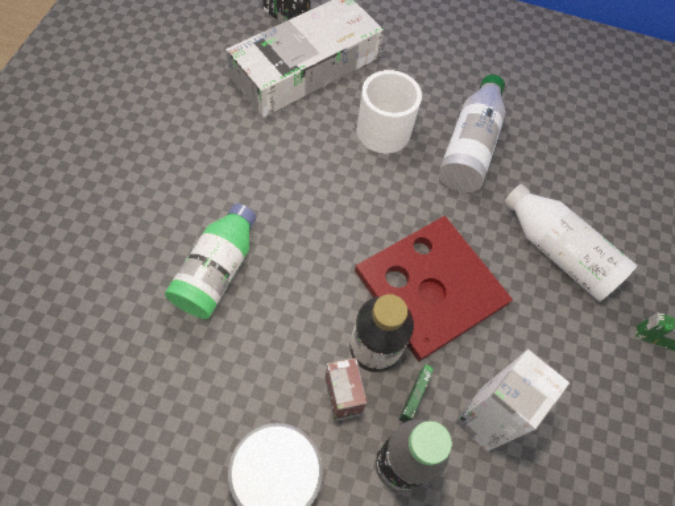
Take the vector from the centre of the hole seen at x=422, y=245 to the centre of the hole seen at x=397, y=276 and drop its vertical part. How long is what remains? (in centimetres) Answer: 5.0cm
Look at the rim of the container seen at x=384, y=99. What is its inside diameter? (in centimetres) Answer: 6.0cm
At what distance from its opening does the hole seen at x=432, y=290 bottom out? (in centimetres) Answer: 1.0cm
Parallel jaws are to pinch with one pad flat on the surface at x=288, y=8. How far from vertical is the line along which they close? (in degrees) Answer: 90 deg
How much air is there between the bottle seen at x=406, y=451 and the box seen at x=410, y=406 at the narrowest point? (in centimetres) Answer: 1.4cm
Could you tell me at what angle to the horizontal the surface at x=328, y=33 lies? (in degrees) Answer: 0 deg
